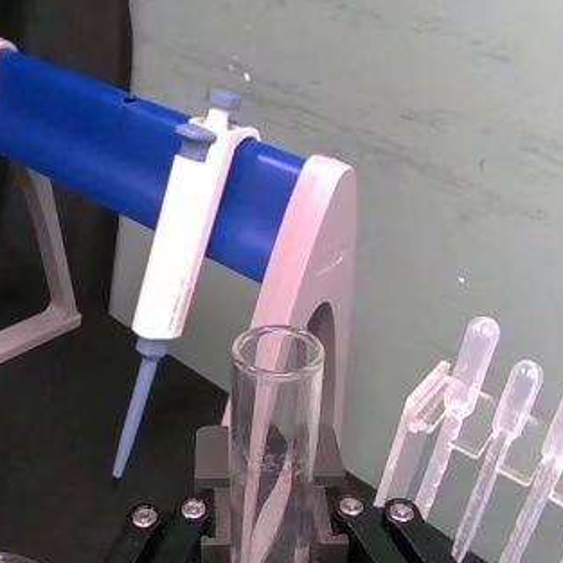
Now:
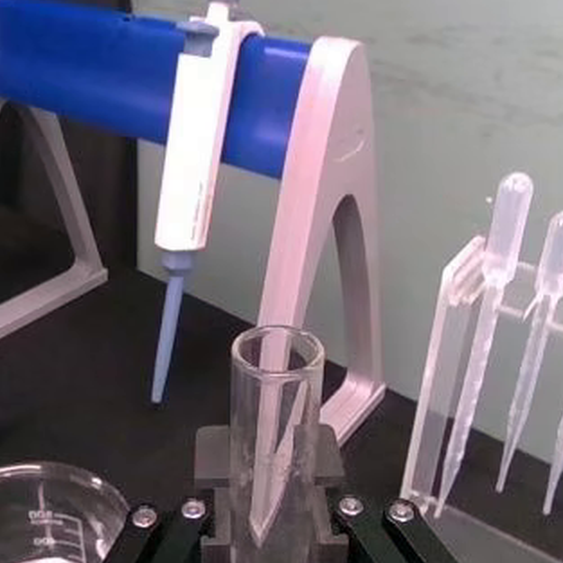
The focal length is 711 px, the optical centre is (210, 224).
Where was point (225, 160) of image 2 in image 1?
[209, 256]
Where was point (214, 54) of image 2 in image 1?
[209, 160]
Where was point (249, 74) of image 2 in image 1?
[241, 178]
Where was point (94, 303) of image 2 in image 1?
[65, 349]
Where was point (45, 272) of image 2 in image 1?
[19, 312]
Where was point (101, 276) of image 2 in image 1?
[75, 320]
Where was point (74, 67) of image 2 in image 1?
[71, 136]
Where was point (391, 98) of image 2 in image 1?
[377, 169]
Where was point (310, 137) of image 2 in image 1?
[293, 251]
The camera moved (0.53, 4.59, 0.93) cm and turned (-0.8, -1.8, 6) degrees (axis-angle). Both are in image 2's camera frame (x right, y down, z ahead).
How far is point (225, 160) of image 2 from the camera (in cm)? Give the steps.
Match in image 1: (209, 256)
Lens distortion: small
With the camera's turn undone = (209, 256) rotated by (0.8, 1.8, -6) degrees = (234, 245)
Disparity in y = 245 - 160 = 85 px
Pixels from centre = 245 - 224 = 21 px
Depth = (focal length * move down - pixels from centre * move ahead) / disparity = (711 * 4.59 - 21 * 0.93) / 85 = (3263.49 - 19.53) / 85 = 3243.96 / 85 = 38.2 cm
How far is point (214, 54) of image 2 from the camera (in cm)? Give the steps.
Match in image 1: (209, 160)
Lens distortion: small
With the camera's turn undone = (209, 160) rotated by (0.8, 1.8, -6) degrees = (224, 149)
Disparity in y = 149 - 54 = 95 px
Pixels from centre = 149 - 224 = -75 px
Depth = (focal length * move down - pixels from centre * move ahead) / disparity = (711 * 4.59 - (-75) * 0.93) / 95 = (3263.49 - (-69.75)) / 95 = 3333.24 / 95 = 35.1 cm
